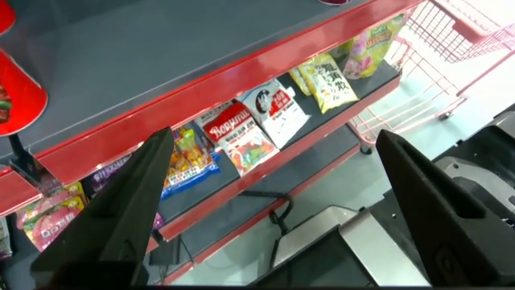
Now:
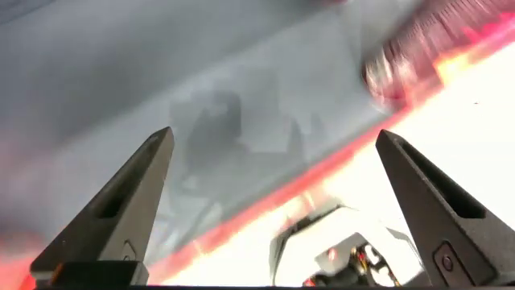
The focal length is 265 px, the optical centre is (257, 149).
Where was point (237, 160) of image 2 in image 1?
[223, 36]
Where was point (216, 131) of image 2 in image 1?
[206, 20]
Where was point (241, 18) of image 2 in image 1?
out of view
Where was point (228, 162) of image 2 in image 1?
[216, 37]
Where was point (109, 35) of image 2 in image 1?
out of view
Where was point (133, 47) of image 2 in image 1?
out of view
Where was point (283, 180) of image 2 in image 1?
[260, 48]
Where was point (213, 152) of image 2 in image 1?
[204, 32]
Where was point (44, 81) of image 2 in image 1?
out of view
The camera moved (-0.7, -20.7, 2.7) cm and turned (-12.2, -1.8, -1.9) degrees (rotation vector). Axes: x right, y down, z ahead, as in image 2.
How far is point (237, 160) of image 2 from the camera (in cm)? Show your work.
Match in image 1: (223, 36)
Lens distortion: small
Without the rotation = (223, 36) rotated by (12.2, 1.8, 1.9) degrees = (233, -39)
Shift in y = -39 - 160 = -199 px
Pixels from centre = -39 - 149 = -188 px
Depth = (focal length × move down - pixels from centre × move ahead) / shift = (265 × (-20.7) - (-188) × 2.7) / (-199) = (-5485.5 - (-507.6)) / (-199) = -4977.9 / (-199) = 25.0 cm
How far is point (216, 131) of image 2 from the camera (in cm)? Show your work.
Match in image 1: (206, 20)
Lens distortion: small
Without the rotation = (206, 20) rotated by (12.2, 1.8, 1.9) degrees = (214, -60)
Shift in y = -60 - 131 = -191 px
Pixels from centre = -60 - 149 = -209 px
Depth = (focal length × move down - pixels from centre × move ahead) / shift = (265 × (-20.7) - (-209) × 2.7) / (-191) = (-5485.5 - (-564.3)) / (-191) = -4921.2 / (-191) = 25.8 cm
